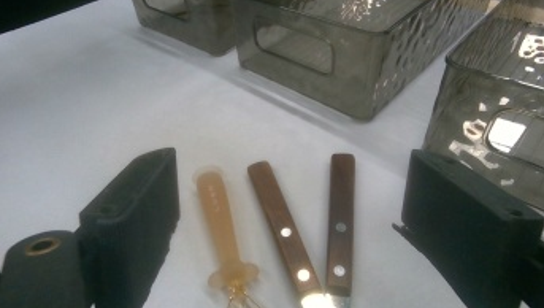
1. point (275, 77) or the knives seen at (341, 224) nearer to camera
knives seen at (341, 224)
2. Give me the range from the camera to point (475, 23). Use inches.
14.8
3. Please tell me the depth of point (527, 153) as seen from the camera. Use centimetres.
19.6
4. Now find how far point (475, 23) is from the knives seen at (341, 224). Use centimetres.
31.1
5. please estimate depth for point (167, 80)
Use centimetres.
34.2
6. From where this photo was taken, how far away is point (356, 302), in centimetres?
18.1
